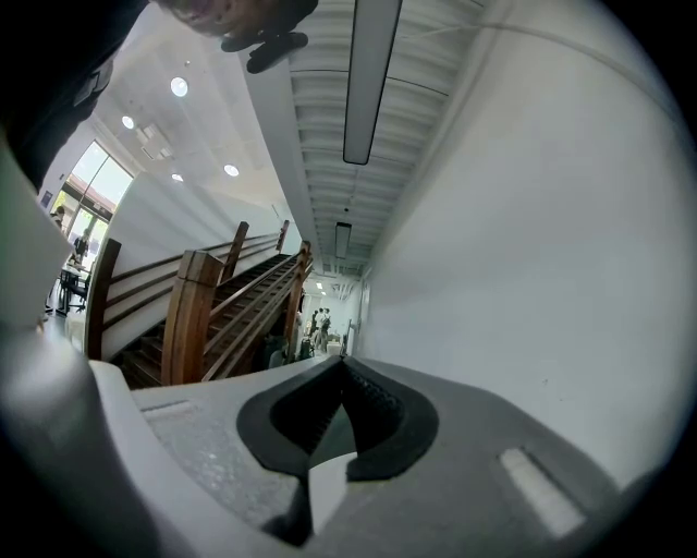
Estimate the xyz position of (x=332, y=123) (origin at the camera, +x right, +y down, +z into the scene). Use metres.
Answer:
(-0.092, -1.294, 1.105)

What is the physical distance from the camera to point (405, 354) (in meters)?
1.10

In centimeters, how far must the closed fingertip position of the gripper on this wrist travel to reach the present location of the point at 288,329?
276.7

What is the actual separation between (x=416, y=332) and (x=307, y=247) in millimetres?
2561

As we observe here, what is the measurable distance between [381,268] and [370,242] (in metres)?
0.96

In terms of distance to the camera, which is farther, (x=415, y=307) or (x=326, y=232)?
(x=326, y=232)

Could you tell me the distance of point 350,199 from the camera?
2.08 metres

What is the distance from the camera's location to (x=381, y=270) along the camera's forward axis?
234.1 cm

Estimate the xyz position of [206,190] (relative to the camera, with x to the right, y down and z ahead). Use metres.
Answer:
(-2.214, -1.368, 2.007)

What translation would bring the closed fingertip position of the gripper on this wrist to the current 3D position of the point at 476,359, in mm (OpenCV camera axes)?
(504, 263, 367)

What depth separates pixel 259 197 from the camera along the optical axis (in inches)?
115.63

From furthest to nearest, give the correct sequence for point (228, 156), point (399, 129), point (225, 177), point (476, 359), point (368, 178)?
1. point (225, 177)
2. point (228, 156)
3. point (368, 178)
4. point (399, 129)
5. point (476, 359)

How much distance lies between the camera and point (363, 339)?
9.393ft

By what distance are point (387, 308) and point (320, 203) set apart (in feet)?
5.56

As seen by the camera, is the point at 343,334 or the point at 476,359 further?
the point at 343,334

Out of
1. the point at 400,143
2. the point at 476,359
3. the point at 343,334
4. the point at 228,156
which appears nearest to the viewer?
the point at 476,359

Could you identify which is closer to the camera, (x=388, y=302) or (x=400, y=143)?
(x=400, y=143)

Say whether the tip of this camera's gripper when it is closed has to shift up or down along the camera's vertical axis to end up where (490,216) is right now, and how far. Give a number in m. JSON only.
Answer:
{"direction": "up", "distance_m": 0.283}

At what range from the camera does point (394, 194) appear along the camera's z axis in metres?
1.82

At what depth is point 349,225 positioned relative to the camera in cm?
215.9

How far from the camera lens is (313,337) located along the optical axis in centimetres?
383.3

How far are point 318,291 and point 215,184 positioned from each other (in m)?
3.10

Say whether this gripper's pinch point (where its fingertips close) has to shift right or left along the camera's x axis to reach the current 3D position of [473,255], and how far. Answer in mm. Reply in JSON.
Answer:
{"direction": "right", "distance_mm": 563}

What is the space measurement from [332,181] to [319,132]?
633 millimetres

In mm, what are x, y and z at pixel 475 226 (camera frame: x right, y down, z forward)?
(576, -213, 587)

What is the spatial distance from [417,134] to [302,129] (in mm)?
1012

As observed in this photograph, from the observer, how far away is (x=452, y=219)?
0.77 metres
